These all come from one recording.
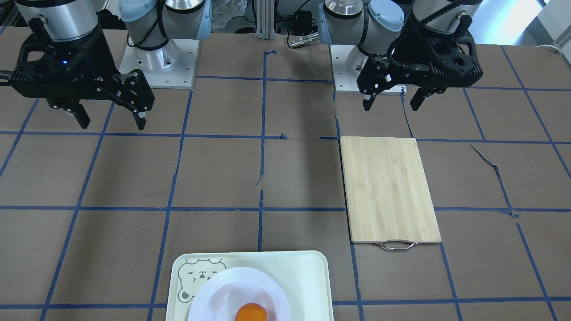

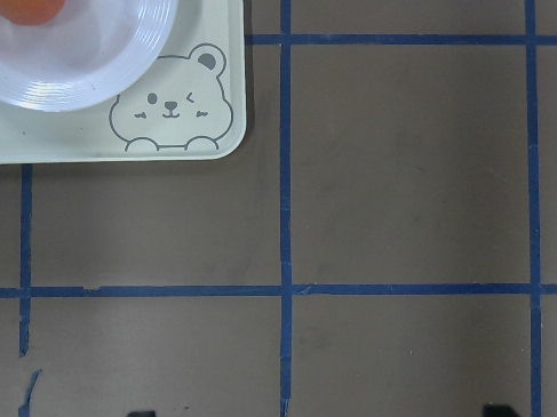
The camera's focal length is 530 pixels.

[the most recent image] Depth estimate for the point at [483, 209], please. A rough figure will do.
The depth of the point at [483, 209] is 512 millimetres.

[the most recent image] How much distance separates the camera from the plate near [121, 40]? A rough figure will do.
The scene depth at the plate near [121, 40] is 508 millimetres.

